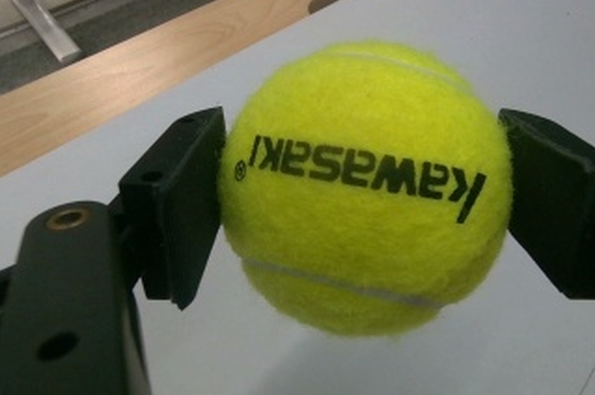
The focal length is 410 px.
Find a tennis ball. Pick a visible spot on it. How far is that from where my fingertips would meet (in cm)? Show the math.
Where the fingertips would meet: at (351, 153), depth ≈ 10.8 cm
Tennis ball: at (364, 185), depth ≈ 8.1 cm
Ahead = object depth − fingertip depth = 8.1 − 10.8 = -2.7 cm
Right of the fingertips ≈ 0.1 cm
Down from the fingertips ≈ 0.7 cm
Straight-line distance = √(ahead² + right² + down²) = √((-2.7)² + 0.1² + 0.7²) = 2.8 cm
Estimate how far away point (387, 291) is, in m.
0.085
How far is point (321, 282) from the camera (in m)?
0.087
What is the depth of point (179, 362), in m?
0.183
